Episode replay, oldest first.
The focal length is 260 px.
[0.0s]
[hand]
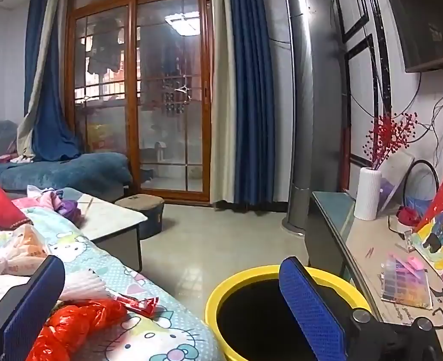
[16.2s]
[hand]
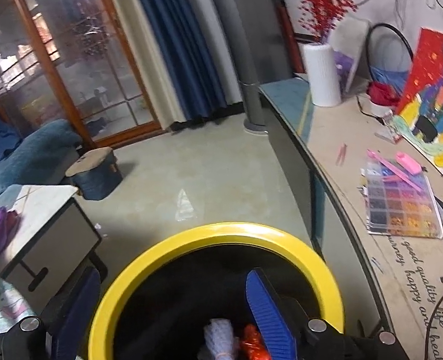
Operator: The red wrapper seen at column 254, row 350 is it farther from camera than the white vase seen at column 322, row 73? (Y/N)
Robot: N
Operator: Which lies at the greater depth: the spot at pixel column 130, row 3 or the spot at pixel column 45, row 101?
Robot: The farther one is the spot at pixel column 45, row 101.
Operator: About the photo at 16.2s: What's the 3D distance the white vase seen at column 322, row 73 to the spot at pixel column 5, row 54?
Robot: Approximately 276 cm.
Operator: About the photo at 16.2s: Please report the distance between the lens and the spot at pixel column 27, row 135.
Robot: Somewhere near 214 cm.
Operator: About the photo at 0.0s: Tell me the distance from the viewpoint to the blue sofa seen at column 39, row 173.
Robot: About 160 cm.
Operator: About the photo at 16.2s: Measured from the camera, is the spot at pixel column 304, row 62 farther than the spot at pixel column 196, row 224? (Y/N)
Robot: Y
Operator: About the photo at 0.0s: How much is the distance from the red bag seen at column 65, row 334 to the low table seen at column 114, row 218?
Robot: Straight line: 81 cm.
